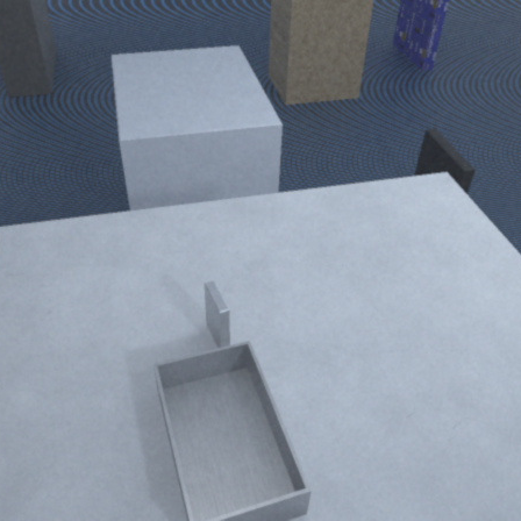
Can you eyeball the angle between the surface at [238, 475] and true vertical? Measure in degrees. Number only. 90
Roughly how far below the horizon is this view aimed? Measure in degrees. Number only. 43
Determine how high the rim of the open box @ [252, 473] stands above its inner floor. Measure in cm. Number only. 3.7
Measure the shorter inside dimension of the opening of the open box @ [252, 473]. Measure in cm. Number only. 8.6
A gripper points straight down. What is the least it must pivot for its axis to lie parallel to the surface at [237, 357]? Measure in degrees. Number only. 0
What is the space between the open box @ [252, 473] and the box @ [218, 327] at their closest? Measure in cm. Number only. 2.3
